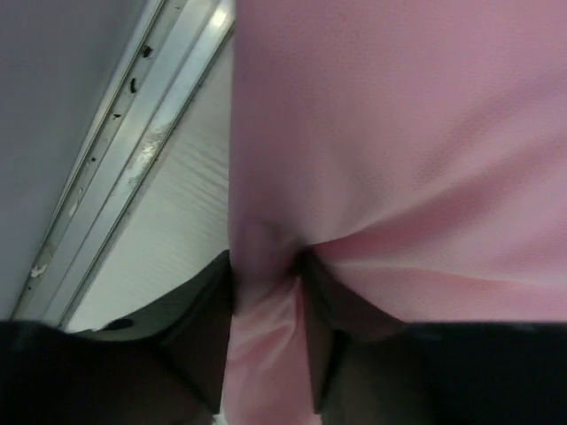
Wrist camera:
What's the depth to the surface at <202, 165>? In meters, please.
Approximately 0.159 m

please estimate depth for the surface at <517, 220>
In meters, please.
Approximately 0.139 m

From the camera's point of view, is the surface at <74, 307> or the surface at <387, 63> farther away?
The surface at <74, 307>

Please determine how far apart the surface at <517, 220> and the surface at <53, 369> are. In meters, please.
Approximately 0.159 m

